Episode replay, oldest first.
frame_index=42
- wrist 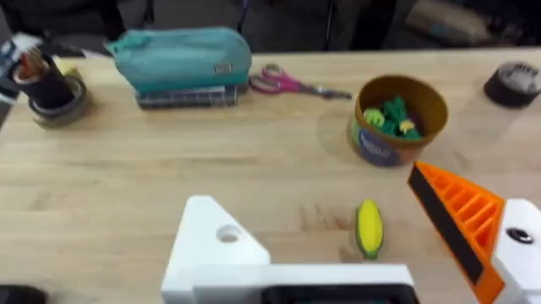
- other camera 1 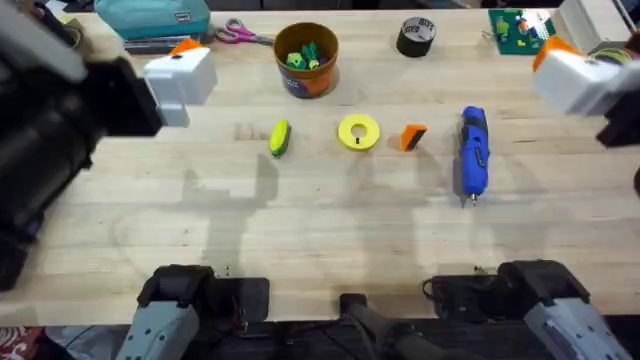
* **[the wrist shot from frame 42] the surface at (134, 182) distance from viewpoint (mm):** 528
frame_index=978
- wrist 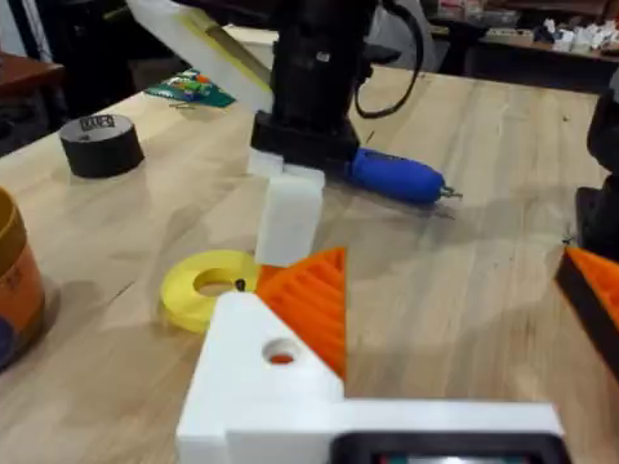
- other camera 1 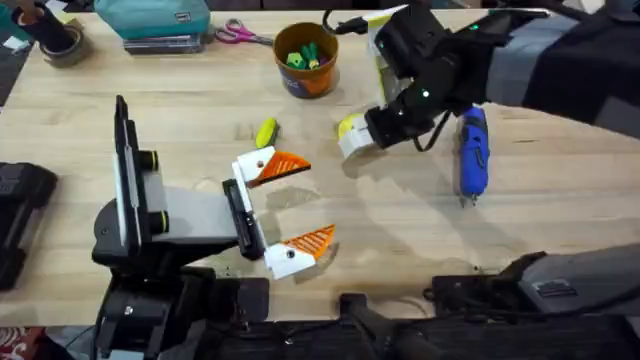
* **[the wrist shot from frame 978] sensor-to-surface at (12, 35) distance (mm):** 2832
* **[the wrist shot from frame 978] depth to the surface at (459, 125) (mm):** 719
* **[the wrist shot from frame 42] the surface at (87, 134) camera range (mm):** 582
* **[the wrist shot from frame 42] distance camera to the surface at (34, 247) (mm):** 463
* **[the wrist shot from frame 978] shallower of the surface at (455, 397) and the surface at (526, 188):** surface at (455, 397)
